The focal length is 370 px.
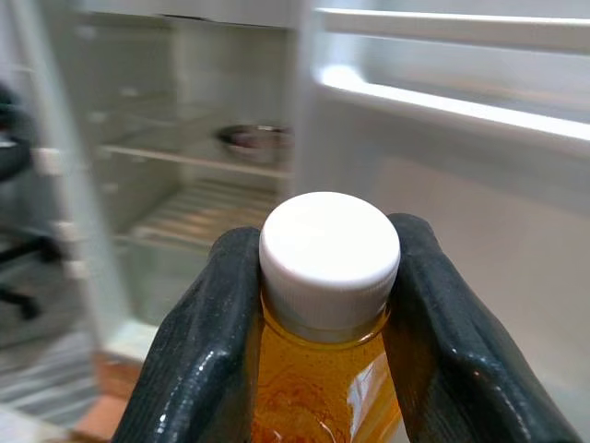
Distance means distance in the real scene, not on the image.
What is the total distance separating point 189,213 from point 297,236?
745 millimetres

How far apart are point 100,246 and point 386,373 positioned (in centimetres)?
70.2

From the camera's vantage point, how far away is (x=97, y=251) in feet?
2.21

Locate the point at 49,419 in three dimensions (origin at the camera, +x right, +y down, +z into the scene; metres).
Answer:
(-0.555, 0.457, 0.851)

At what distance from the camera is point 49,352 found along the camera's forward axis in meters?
0.99

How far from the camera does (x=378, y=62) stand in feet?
0.90

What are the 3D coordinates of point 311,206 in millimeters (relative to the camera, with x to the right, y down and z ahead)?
(3, -2, 80)

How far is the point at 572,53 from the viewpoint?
0.629 ft

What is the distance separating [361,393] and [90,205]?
0.66 meters

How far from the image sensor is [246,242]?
0.08 meters

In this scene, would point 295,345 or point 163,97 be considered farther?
point 163,97

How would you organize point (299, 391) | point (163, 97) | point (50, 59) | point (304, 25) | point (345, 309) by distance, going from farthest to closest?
point (163, 97) > point (50, 59) > point (304, 25) > point (299, 391) > point (345, 309)

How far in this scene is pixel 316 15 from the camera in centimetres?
27.0

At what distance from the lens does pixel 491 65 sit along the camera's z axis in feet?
0.73

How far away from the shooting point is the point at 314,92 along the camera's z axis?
29.2cm

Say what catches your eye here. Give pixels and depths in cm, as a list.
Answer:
- white cap (330,253): 7.0 cm

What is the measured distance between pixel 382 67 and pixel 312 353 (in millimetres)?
246

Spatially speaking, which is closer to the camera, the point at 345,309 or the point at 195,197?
the point at 345,309
